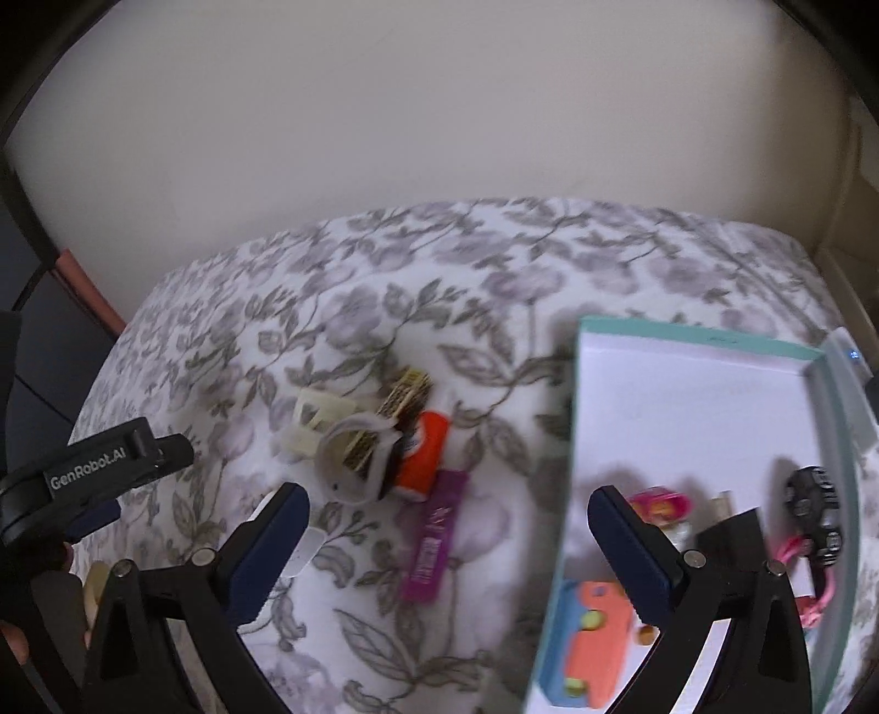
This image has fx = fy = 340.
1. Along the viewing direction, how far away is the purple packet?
15.7 centimeters.
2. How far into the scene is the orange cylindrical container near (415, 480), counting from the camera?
17.9 centimeters.
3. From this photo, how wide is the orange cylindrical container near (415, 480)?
2.0 centimeters.
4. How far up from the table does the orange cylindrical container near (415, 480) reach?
2.2 centimeters.
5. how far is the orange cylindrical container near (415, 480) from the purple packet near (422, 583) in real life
5.8 centimeters.
